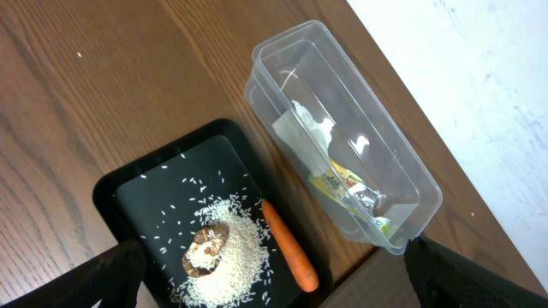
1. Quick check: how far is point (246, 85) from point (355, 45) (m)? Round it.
About 0.28m.
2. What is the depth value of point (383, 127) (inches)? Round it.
About 16in.
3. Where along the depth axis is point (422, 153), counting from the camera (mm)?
About 550mm.
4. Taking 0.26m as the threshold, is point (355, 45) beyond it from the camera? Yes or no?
Yes.
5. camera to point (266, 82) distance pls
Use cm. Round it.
About 35cm.
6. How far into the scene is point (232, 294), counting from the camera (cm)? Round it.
About 35cm.
